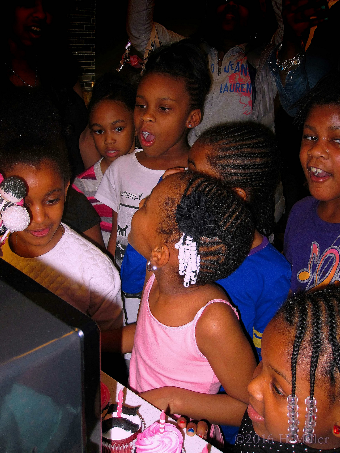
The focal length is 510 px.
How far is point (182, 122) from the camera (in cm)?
116.6
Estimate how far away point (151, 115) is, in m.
1.132
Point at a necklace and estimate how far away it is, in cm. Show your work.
Pixel: (20, 78)
Endpoints: (4, 63), (36, 81)
Apparent size = sqrt((36 - 4)^2 + (81 - 63)^2) = 37 px
Real size: about 9.5 cm
Distance from the camera = focal length * real size / apparent size = 510 * 9.5 / 37 = 130.9 cm
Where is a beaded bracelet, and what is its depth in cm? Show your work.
Pixel: (289, 61)
Endpoints: (276, 62), (303, 58)
Apparent size = sqrt((303 - 276)^2 + (62 - 58)^2) = 27 px
Real size: about 6.7 cm
Distance from the camera = focal length * real size / apparent size = 510 * 6.7 / 27 = 126.6 cm
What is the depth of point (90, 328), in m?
0.479
